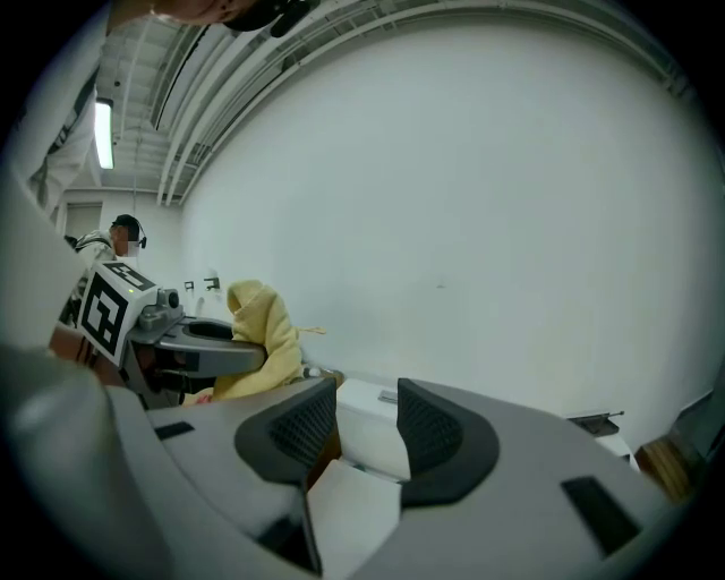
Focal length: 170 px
| additional distance the surface at (503, 392) beyond the cloth at (262, 335) | 308 mm |
| depth of the surface at (364, 273) | 635 mm |
| deeper object, the surface at (462, 231) vs the surface at (297, 301) | the surface at (297, 301) |
| range the cloth at (262, 335) to the surface at (462, 231) | 564 mm |
| the surface at (276, 381) camera range | 139 mm |
